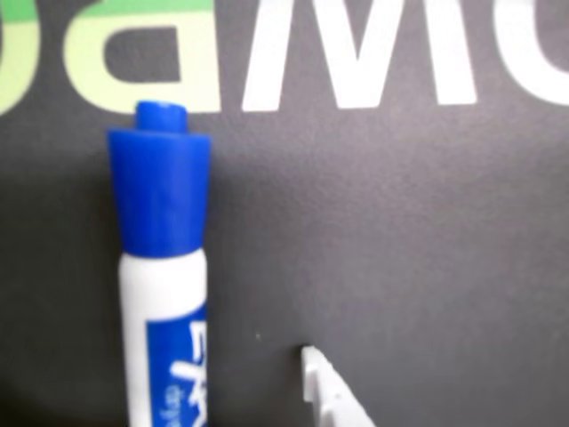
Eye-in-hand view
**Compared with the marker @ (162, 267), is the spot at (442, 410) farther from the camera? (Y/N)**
Y.

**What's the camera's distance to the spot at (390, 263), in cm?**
About 7.8 centimeters.

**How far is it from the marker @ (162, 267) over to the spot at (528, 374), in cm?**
About 10.3 centimeters.

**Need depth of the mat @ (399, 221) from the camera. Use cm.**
About 7.6 centimeters.

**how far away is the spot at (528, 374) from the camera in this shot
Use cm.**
About 8.6 centimeters.

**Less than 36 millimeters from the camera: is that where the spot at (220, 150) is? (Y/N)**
N.

